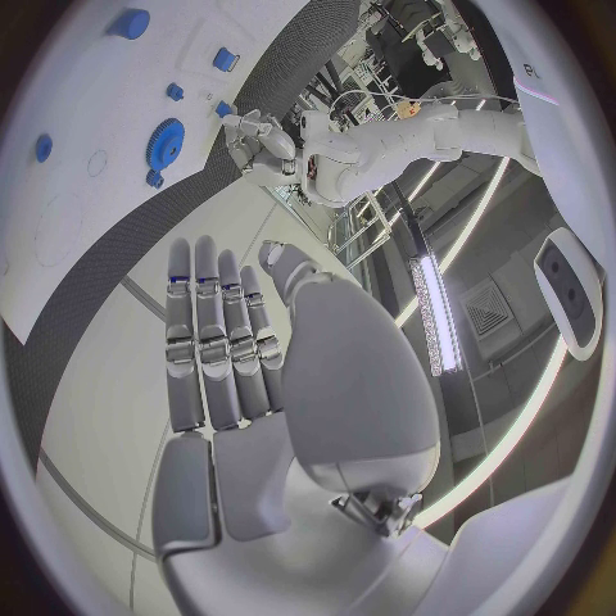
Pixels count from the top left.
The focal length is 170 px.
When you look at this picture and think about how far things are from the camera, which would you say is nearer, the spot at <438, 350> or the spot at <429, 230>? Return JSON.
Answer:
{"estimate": "spot at <438, 350>"}
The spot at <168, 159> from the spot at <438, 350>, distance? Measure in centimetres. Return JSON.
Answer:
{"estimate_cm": 77.4}
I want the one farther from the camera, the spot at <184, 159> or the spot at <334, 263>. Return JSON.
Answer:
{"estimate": "spot at <334, 263>"}
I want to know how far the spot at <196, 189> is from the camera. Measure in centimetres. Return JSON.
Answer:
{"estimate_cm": 34.2}
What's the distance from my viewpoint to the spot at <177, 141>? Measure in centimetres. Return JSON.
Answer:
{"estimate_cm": 16.0}
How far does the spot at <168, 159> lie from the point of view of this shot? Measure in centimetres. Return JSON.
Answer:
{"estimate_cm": 16.7}
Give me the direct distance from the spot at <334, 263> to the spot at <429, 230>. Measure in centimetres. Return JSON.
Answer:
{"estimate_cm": 168.5}
